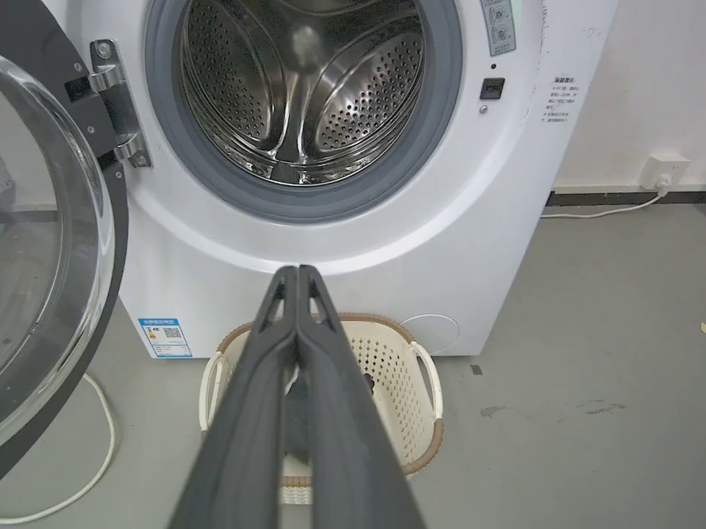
Work out which of the surface at (159, 152) and the surface at (694, 448) is closer to the camera.
surface at (159, 152)
How far back from the lens is the surface at (268, 228), in millimeters? Number only.
489
Is the surface at (141, 217) nearer the camera than the surface at (655, 382), or is it the reverse?
surface at (141, 217)
Compute the depth of the surface at (36, 216) in camera coordinates. Report lengths in millimeters. Number only.
282
